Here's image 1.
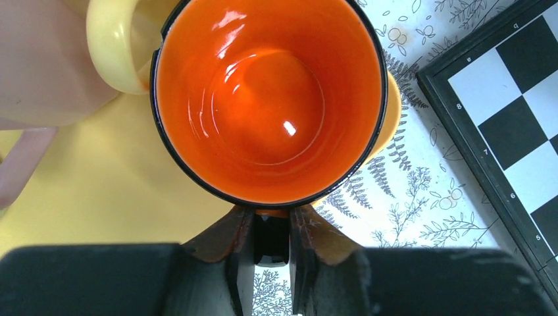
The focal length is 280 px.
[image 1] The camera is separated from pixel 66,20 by 11.0 cm.
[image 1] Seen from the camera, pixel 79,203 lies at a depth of 18.5 cm.
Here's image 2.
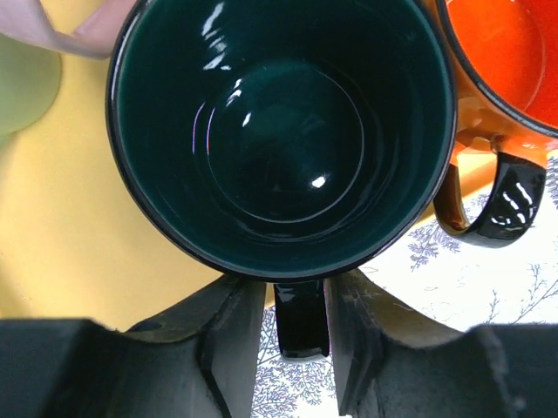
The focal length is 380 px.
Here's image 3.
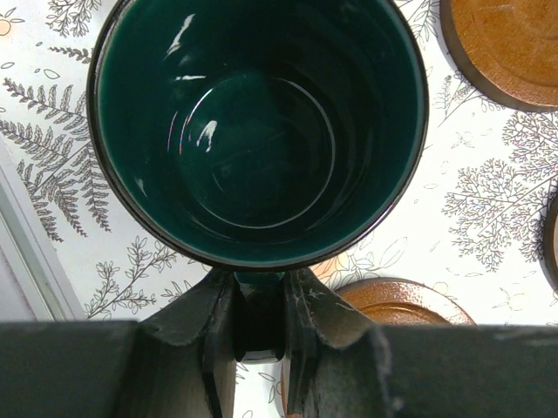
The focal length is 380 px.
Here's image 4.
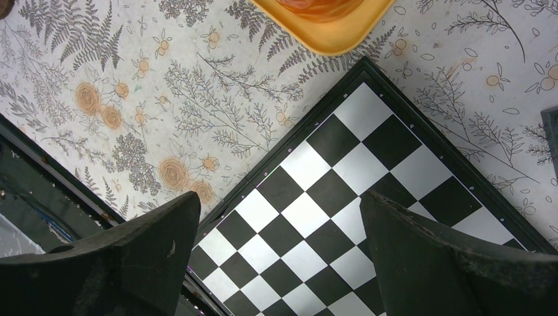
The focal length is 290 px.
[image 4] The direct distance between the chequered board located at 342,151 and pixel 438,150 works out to 7.8 cm.
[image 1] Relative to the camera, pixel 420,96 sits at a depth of 19.6 cm.
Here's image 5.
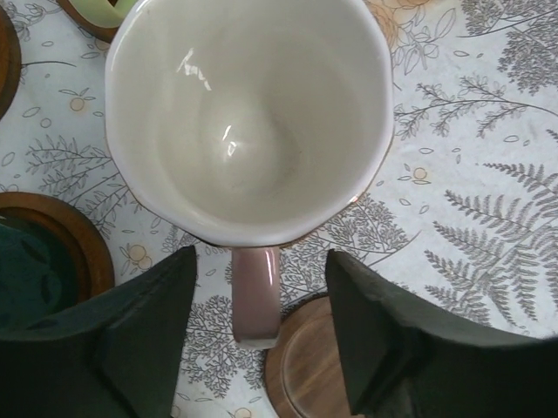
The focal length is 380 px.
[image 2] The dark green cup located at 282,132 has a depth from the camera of 12.6 cm.
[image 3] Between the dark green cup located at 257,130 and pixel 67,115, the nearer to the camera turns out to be the dark green cup located at 257,130.
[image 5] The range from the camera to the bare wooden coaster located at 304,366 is 21.6 cm.
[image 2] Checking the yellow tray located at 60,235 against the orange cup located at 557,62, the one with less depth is the orange cup.
